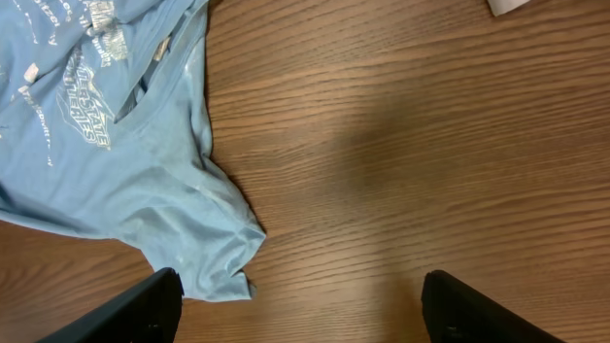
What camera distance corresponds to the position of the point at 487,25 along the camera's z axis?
279mm

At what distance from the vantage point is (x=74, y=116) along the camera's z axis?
14.25 inches

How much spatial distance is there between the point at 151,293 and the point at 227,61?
287 mm

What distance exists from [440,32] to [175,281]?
298 millimetres

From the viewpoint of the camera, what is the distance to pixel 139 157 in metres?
0.363

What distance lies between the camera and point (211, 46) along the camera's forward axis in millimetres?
320

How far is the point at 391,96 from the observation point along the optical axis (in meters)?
0.307

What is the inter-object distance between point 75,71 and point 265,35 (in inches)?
8.82

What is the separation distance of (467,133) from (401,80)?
0.083 metres

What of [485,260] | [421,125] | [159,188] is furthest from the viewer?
[159,188]

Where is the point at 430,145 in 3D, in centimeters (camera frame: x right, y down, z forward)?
(12.5, -2.6, 31.3)

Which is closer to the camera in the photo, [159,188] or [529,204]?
[529,204]

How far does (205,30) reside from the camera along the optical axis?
1.037ft

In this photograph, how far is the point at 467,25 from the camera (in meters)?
0.282

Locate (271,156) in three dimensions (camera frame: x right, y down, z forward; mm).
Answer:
(-36, -16, 341)

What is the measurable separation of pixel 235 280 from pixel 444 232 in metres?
0.249

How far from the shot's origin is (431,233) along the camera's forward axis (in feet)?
1.106

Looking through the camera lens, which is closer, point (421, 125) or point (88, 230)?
point (421, 125)

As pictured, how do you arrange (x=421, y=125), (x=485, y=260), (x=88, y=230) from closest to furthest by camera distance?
(x=421, y=125), (x=485, y=260), (x=88, y=230)

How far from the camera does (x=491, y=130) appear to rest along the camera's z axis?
0.989 feet

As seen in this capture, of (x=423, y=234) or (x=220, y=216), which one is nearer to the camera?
(x=423, y=234)

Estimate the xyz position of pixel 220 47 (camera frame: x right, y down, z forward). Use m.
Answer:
(-0.087, -0.127, 0.319)

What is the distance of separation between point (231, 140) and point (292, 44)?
119 millimetres
